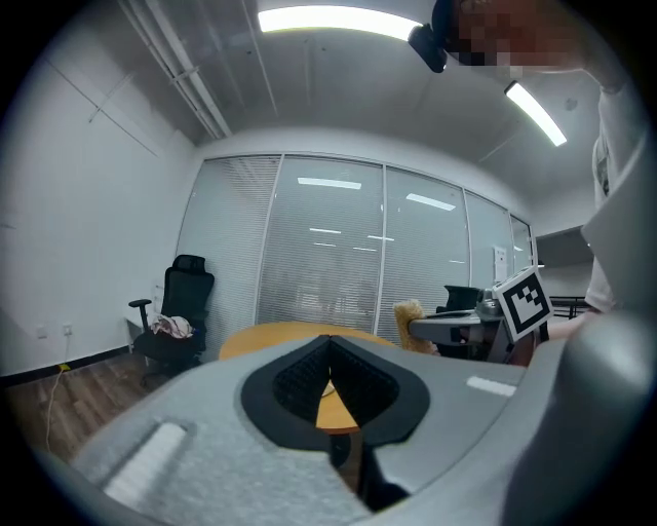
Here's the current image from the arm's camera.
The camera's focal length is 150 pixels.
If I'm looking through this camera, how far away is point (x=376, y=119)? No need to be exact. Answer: 163 centimeters
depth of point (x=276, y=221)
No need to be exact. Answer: 144 centimeters
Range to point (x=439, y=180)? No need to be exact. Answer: 154 centimeters
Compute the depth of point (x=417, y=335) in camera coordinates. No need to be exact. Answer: 20 centimeters
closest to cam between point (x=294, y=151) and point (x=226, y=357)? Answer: point (x=226, y=357)
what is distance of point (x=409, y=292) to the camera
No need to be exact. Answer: 137 centimeters
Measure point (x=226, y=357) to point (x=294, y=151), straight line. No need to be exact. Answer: 192 centimeters
